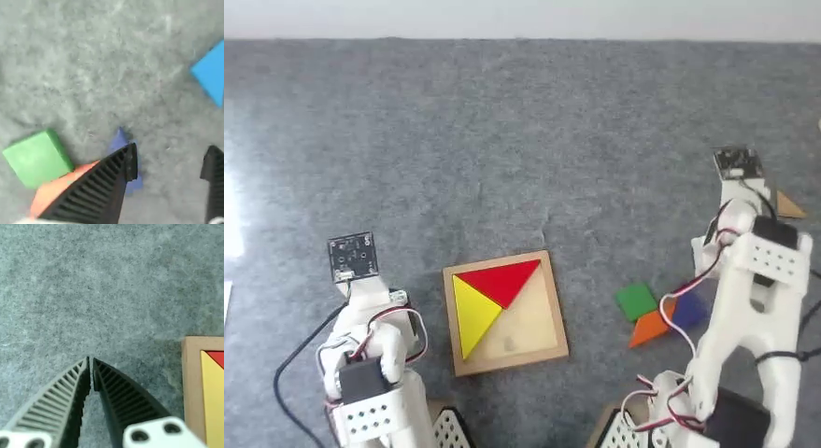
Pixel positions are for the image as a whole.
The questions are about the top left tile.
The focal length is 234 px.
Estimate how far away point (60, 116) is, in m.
0.17
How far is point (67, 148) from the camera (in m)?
0.18
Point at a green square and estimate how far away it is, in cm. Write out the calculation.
Position in the image: (36, 158)
Opposite edges: (27, 137), (48, 181)
Size in pixels = sqrt((48 - 27)^2 + (181 - 137)^2) = 49 px
True size ≈ 3.5 cm
Depth = focal length * true size / size in pixels = 234 * 3.5 / 49 = 16.7 cm
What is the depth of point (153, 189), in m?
0.19
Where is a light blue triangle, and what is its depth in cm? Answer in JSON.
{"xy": [215, 73], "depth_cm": 16.0}
